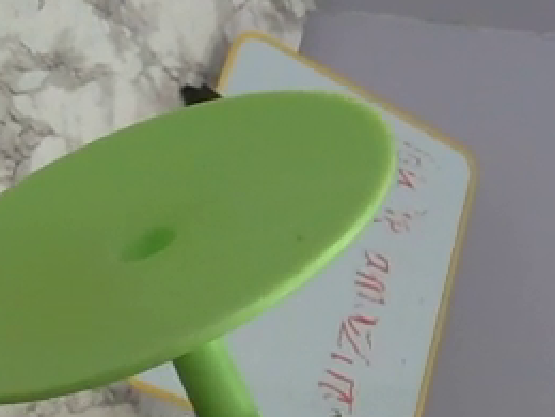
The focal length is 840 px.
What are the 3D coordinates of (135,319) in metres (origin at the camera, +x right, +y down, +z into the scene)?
(-0.018, 0.014, 0.105)

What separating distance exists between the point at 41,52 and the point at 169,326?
0.484m

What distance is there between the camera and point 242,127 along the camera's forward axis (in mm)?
146

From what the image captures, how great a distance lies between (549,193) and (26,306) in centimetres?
88.4

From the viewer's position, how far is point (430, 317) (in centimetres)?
78.8

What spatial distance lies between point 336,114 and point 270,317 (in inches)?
23.23

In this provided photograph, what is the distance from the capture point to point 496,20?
997 millimetres

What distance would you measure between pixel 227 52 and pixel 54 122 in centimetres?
28.9

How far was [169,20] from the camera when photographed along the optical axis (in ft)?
2.338

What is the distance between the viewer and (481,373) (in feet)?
2.900

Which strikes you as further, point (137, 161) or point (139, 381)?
point (139, 381)

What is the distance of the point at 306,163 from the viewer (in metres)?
0.127

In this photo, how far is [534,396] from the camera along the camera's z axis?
85.9 cm

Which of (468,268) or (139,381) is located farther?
(468,268)

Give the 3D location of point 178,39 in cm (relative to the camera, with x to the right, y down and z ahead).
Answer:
(-8.3, -13.9, 73.0)

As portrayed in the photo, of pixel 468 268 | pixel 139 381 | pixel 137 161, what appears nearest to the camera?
pixel 137 161

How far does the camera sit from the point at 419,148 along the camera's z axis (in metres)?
0.842

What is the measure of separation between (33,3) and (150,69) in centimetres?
16.3

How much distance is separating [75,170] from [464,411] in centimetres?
79.1

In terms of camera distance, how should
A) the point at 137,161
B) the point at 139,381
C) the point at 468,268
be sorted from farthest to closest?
1. the point at 468,268
2. the point at 139,381
3. the point at 137,161

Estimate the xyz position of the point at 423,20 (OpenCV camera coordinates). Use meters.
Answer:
(0.177, -0.224, 1.043)

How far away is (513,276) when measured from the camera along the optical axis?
35.86 inches
